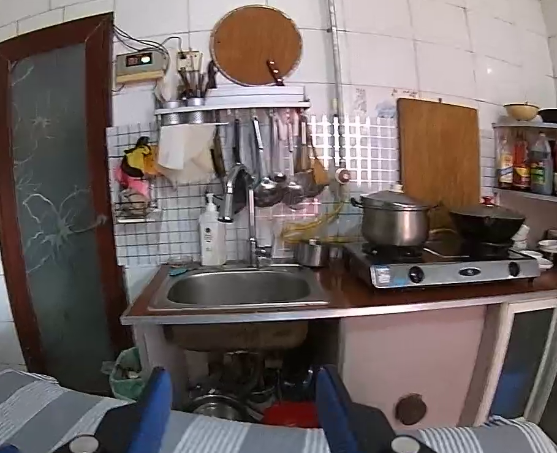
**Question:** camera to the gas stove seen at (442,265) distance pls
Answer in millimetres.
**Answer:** Approximately 1119 mm.

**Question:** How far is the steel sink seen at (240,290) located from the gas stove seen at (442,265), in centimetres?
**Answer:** My estimate is 65.4 cm.

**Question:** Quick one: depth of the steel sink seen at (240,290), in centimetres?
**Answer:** Around 117.6 cm.

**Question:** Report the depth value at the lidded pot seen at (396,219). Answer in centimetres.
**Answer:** Looks like 118.7 cm.

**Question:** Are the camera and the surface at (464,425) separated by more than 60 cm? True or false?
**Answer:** True

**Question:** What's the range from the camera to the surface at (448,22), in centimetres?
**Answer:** Approximately 150.2 cm.

